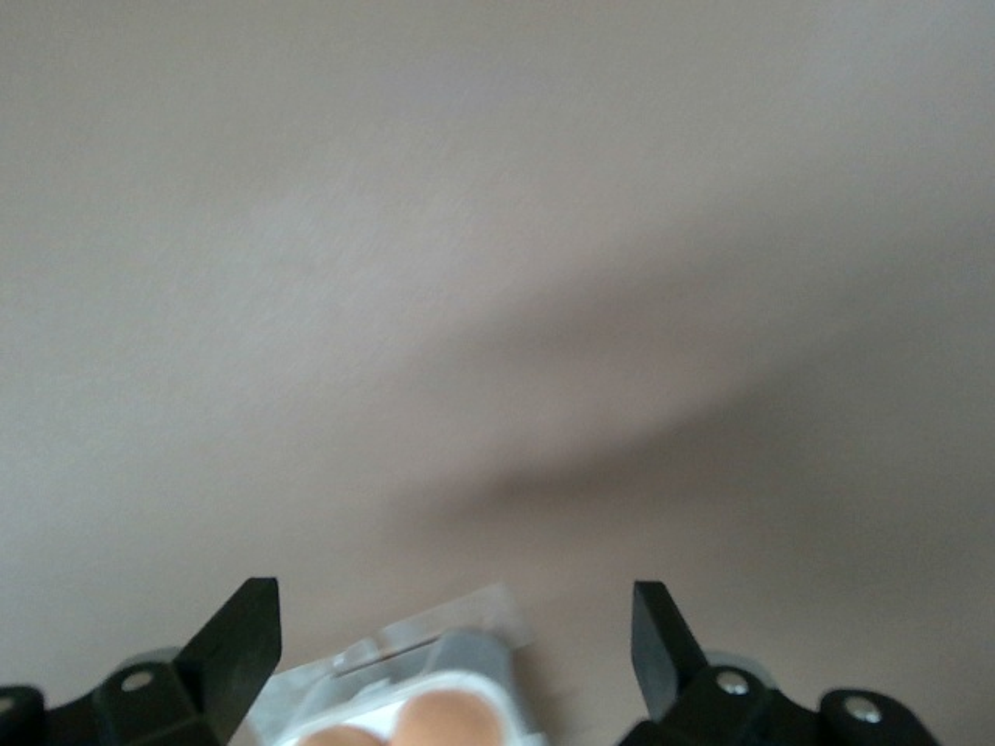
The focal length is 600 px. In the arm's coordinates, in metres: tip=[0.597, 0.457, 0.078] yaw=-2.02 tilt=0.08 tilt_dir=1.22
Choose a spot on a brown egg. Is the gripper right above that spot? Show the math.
Brown egg: pixel (446, 715)
Spot straight below the gripper: (487, 499)
Offset right in the image ≈ -0.012 m
Offset up in the image ≈ -0.070 m
Image right, in the arm's axes = (cos(yaw), sin(yaw)) = (cos(-2.02), sin(-2.02)) = (-0.434, -0.901)
Image up, in the arm's axes = (-sin(yaw), cos(yaw)) = (0.901, -0.434)
Move = offset right * image right + offset up * image up = -0.012 * (-0.434, -0.901) + (-0.070) * (0.901, -0.434) = (-0.058, 0.041) m
Goal = tip + move = (0.597, 0.457) + (-0.058, 0.041) = (0.539, 0.498) m
Distance to move = sqrt((-0.058)^2 + 0.041^2) = 0.071 m
Lined up (within 0.02 m)? 0.071 >= 0.02, so no
